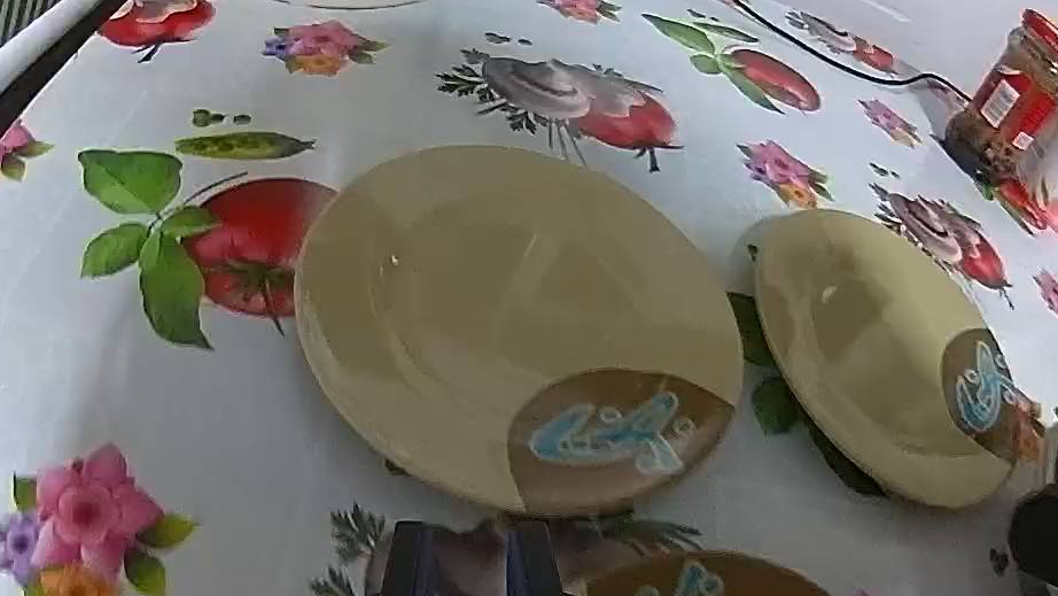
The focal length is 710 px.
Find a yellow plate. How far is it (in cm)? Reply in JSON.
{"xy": [503, 317], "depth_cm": 23.4}
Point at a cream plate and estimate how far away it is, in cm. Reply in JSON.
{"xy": [885, 354], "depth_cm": 26.6}
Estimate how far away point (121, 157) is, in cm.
25.1
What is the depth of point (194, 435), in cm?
19.5
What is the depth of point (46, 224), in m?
0.226
